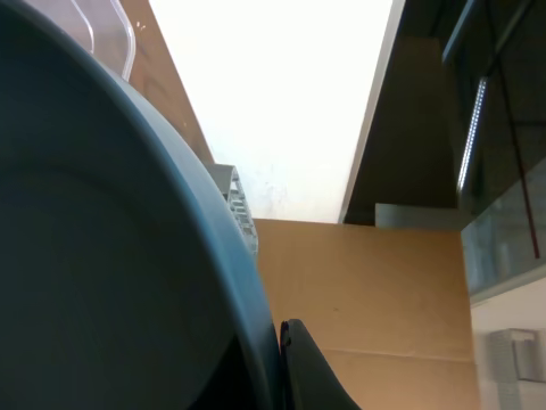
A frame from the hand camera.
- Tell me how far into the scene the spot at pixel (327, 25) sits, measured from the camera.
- 55.6 centimetres
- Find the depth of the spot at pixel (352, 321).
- 116.8 centimetres
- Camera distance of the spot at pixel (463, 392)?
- 106.9 centimetres
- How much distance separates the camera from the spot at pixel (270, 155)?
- 90.9 centimetres
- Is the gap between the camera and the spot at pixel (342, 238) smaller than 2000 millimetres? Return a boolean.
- true
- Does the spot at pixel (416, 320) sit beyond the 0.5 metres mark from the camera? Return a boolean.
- true
